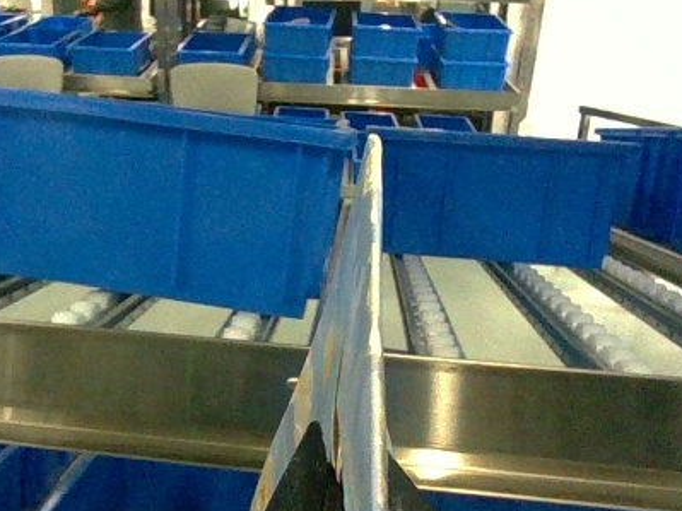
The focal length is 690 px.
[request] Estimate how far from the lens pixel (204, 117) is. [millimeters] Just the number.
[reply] 563
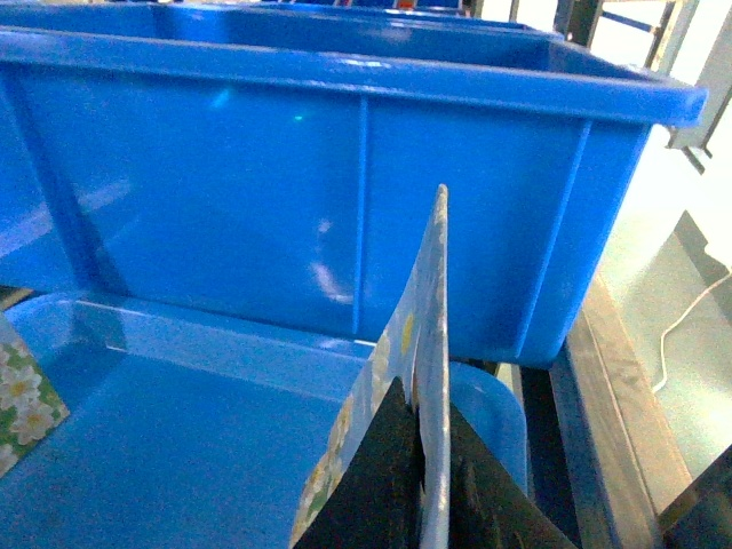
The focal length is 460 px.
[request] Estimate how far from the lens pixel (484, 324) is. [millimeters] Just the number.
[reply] 274
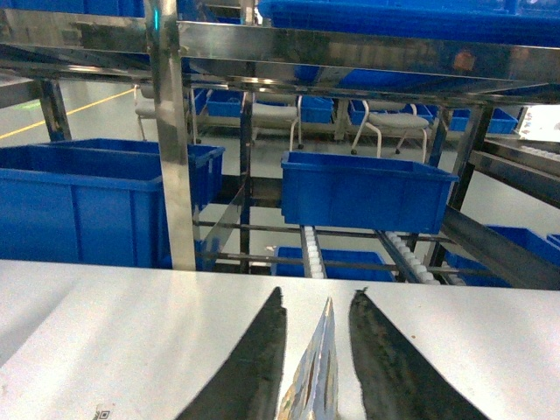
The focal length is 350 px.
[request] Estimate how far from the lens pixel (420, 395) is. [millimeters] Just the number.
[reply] 62
